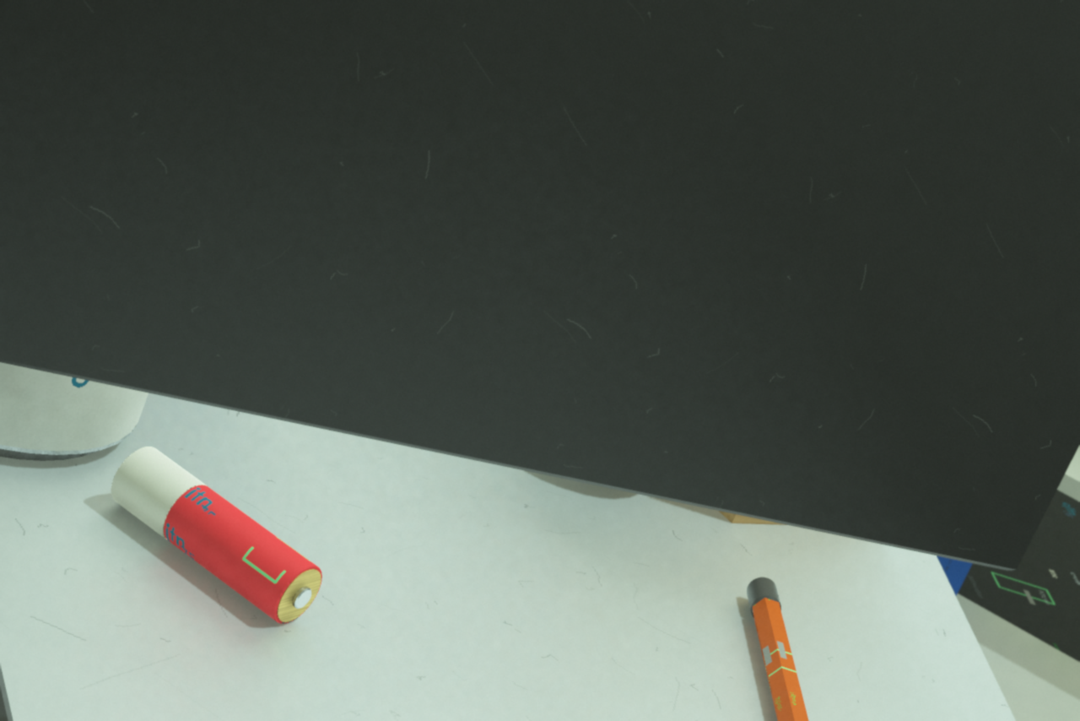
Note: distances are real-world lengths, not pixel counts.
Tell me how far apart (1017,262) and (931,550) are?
6.0 cm

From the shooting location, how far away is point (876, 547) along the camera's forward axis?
2.333 ft

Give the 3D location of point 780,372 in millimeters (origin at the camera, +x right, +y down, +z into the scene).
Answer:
(43, 2, 465)

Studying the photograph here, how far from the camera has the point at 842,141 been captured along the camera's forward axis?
446mm

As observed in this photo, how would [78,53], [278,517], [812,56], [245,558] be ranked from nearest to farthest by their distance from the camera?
1. [78,53]
2. [812,56]
3. [245,558]
4. [278,517]

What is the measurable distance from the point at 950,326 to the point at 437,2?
0.391 feet

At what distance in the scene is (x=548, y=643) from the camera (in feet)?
1.920

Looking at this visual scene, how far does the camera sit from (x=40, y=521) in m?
0.548

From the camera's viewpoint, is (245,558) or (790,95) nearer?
(790,95)

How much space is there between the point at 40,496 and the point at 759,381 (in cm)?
17.5

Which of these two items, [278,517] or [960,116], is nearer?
[960,116]

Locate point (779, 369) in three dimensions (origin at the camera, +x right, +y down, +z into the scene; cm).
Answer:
(4.3, 0.2, 46.4)

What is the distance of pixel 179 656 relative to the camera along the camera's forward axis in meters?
0.520

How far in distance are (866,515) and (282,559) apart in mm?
128

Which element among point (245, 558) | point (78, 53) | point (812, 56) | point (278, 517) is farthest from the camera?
point (278, 517)

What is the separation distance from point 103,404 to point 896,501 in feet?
0.600

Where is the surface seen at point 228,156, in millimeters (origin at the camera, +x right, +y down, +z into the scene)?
(-49, -32, 413)

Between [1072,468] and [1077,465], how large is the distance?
1.5cm

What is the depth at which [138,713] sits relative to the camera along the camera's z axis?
1.624 ft

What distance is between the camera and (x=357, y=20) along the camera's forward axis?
409mm

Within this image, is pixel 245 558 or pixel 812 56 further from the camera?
pixel 245 558

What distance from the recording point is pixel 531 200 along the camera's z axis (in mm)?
433

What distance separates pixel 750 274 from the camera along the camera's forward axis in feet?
1.487
